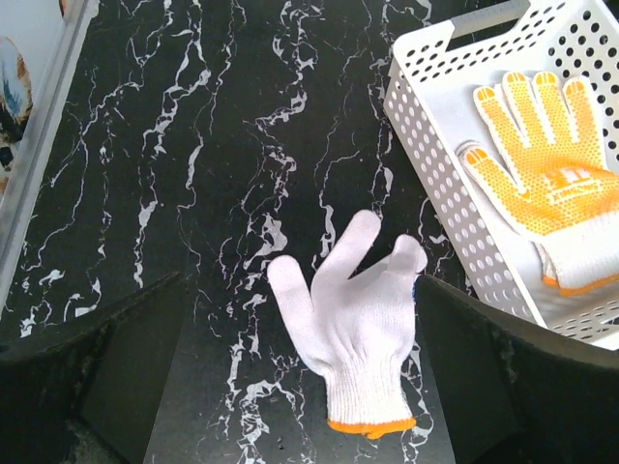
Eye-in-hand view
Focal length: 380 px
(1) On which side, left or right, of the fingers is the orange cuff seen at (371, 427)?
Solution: right
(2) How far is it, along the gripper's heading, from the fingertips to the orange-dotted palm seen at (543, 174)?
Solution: 201 millimetres
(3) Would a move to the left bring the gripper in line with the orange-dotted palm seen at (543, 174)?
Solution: no
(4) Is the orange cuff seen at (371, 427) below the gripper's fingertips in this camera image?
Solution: yes
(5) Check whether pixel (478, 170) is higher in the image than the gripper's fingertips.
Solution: yes
